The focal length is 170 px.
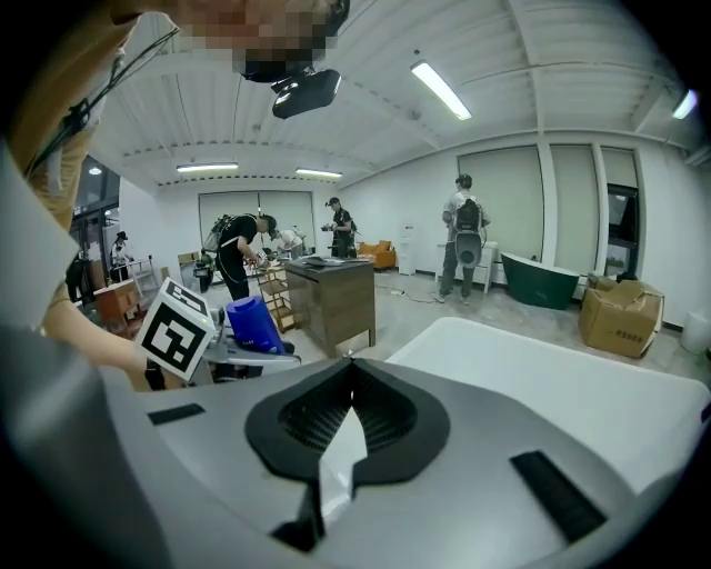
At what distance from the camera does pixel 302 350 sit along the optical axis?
4.543ft

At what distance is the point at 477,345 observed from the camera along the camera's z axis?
22.44 inches

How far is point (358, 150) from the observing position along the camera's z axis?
3.202 metres

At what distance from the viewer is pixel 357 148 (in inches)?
121.87

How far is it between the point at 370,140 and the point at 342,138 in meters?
0.563

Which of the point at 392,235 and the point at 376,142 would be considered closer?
the point at 376,142

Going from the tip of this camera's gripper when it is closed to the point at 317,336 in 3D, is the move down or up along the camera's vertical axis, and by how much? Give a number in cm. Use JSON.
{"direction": "down", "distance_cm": 42.4}

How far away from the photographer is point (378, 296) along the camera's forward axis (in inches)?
102.38

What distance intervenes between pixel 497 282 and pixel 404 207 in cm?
261.8

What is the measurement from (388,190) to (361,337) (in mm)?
3877

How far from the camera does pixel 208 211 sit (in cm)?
355.3

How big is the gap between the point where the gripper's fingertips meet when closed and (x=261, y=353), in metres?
0.138

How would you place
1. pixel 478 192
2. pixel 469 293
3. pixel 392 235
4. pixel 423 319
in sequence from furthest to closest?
pixel 392 235 → pixel 478 192 → pixel 469 293 → pixel 423 319

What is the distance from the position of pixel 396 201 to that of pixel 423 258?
1.599 m

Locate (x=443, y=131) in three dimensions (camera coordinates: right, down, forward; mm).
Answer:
(1627, -2660, 2273)

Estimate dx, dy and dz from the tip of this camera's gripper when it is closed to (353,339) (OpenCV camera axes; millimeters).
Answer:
(-3, 544, 1432)

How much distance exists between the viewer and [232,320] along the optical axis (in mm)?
173

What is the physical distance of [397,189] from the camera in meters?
3.860

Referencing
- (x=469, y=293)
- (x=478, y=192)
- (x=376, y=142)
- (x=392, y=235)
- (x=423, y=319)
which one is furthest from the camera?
(x=392, y=235)

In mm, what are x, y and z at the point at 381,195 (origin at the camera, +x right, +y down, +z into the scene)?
(728, -2233, 4276)

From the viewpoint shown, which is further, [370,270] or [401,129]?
[401,129]

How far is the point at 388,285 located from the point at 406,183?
98.94 inches

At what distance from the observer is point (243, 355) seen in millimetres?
158

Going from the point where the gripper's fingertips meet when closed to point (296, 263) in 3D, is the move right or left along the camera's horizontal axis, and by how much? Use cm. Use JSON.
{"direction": "left", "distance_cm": 47.4}

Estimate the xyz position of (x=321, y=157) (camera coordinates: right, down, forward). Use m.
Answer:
(-0.733, -2.637, 3.201)

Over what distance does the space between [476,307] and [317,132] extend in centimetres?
377.0

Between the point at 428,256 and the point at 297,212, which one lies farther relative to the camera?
the point at 297,212
